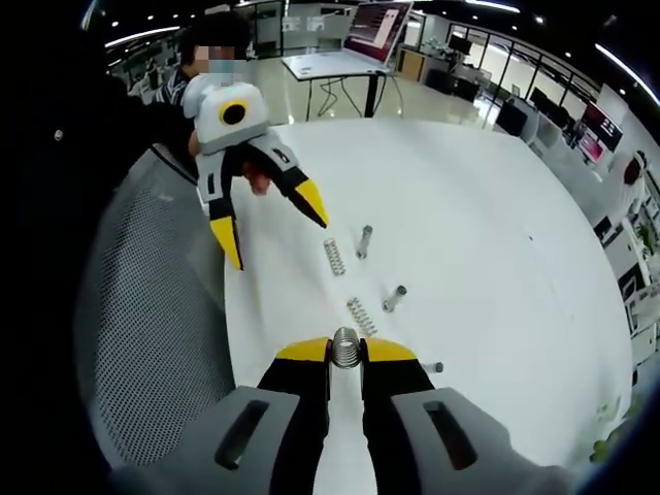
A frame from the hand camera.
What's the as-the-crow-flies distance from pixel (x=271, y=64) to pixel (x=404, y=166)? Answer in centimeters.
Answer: about 485.7cm
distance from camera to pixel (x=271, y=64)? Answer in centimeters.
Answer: about 329.0cm
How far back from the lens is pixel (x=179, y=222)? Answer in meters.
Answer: about 0.240m
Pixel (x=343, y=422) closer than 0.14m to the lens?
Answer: no
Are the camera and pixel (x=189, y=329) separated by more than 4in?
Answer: yes
